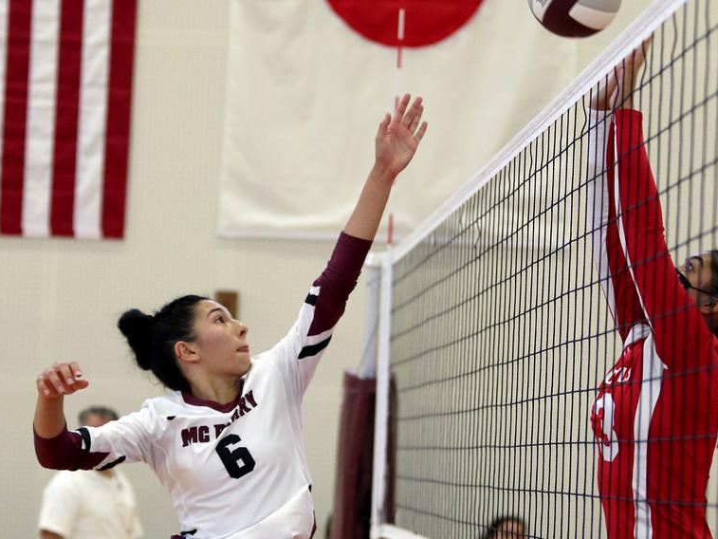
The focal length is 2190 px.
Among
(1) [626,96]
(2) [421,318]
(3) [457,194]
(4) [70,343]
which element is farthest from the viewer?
(4) [70,343]

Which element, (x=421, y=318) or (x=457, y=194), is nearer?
(x=457, y=194)

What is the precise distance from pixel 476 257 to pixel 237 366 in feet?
7.28

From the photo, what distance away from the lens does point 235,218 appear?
1497 centimetres

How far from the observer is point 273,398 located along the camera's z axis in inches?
242

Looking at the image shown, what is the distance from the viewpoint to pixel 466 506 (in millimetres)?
8795

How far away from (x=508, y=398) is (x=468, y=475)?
4.32 ft

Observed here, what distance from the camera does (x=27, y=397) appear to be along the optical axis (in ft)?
48.3

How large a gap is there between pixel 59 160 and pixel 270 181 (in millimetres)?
1432

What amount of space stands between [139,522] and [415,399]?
2.94 metres

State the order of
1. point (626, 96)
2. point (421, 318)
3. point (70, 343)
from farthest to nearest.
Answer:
point (70, 343)
point (421, 318)
point (626, 96)

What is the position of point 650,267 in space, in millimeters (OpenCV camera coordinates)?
(677, -6, 5098)

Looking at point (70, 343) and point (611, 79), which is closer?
point (611, 79)

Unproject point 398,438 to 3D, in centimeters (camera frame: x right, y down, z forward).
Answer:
(21, 90, 1170)

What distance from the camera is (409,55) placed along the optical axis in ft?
49.4

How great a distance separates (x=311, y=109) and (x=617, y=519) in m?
9.74

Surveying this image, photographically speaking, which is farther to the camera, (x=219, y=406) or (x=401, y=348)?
(x=401, y=348)

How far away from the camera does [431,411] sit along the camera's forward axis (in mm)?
11908

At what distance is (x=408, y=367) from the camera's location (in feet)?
40.1

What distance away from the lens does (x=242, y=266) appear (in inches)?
591

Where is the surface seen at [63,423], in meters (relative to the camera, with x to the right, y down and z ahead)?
(-0.78, 0.41, 5.78)

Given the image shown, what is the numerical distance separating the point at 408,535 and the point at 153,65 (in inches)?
249

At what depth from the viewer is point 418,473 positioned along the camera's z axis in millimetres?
10438
